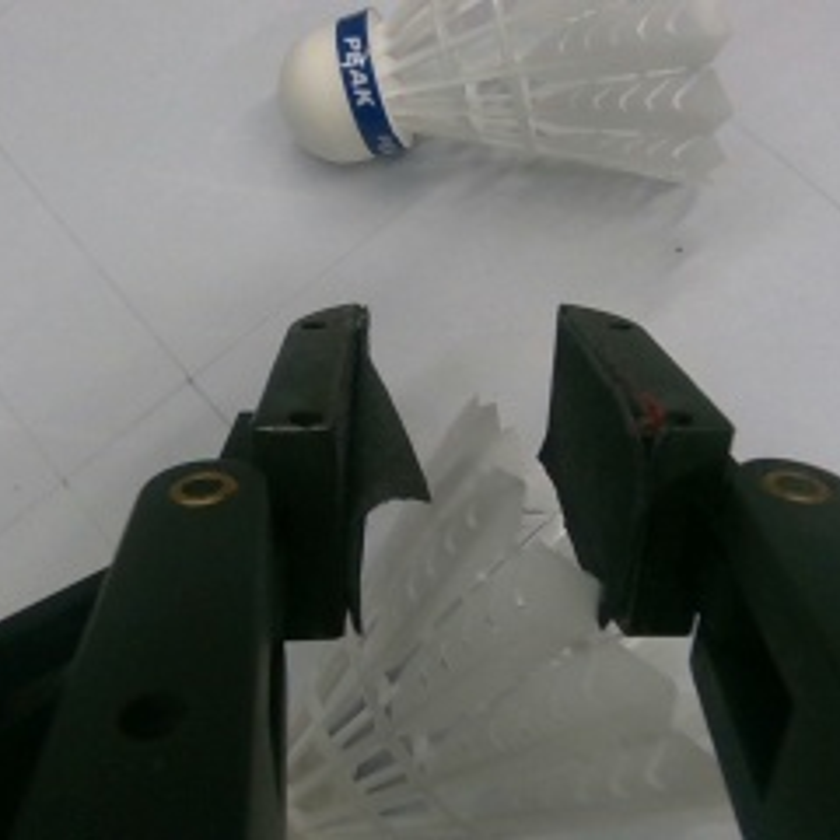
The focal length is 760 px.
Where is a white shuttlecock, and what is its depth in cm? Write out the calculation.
Pixel: (575, 78)
Opposite edges: (281, 91), (722, 91)
Size in pixels = 722 - 281 = 441 px
Actual size ≈ 8.1 cm
Distance from the camera = focal length · actual size / size in pixels = 760 · 8.1 / 441 = 14.0 cm
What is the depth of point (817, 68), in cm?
16.5
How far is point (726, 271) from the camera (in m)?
0.152
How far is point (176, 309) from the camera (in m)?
0.155
